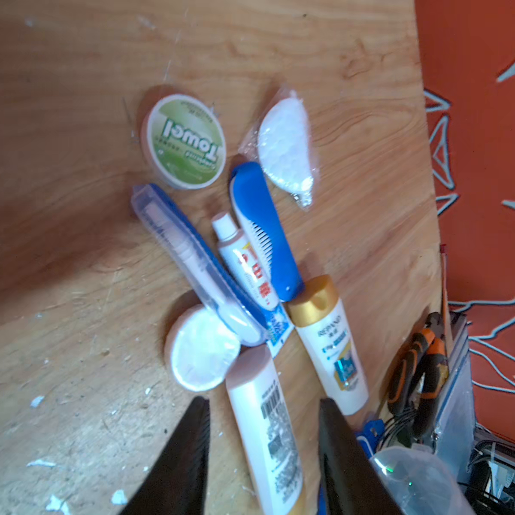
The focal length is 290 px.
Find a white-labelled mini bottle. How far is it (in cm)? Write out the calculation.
Position in the image: (268, 440)
Edge pixels: (241, 438), (291, 425)
Apparent size = √((291 − 241)² + (438 − 425)²) = 52 px
Actual size ≈ 3.4 cm
Distance = focal length × actual size ÷ apparent size = 290 × 3.4 ÷ 52 = 19.0 cm
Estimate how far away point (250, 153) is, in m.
0.196
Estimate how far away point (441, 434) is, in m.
0.463
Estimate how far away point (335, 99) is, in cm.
25.4
